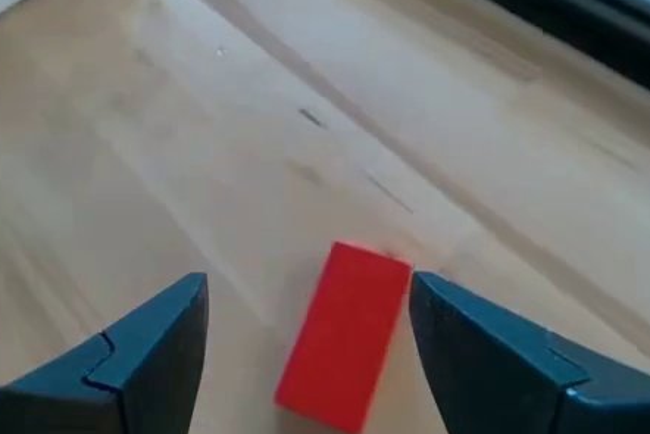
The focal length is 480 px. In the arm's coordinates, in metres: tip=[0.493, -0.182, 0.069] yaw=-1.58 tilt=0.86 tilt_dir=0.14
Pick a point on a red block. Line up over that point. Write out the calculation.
Red block: at (347, 333)
Where the gripper would land: (330, 348)
Offset right in the picture ≈ 0.006 m
Offset up in the picture ≈ 0.005 m
Picture right, in the arm's axes = (cos(yaw), sin(yaw)) = (cos(-1.58), sin(-1.58)) = (-0.009, -1.000)
Picture up, in the arm's axes = (-sin(yaw), cos(yaw)) = (1.000, -0.009)
Move = offset right × picture right + offset up × picture up = 0.006 × (-0.009, -1.000) + 0.005 × (1.000, -0.009) = (0.005, -0.006) m
New position = tip + move = (0.493, -0.182) + (0.005, -0.006) = (0.498, -0.188) m
Distance to move = √(0.005² + (-0.006)²) = 0.008 m
Lined up to begin with (within 0.02 m)? 0.008 < 0.02, so yes
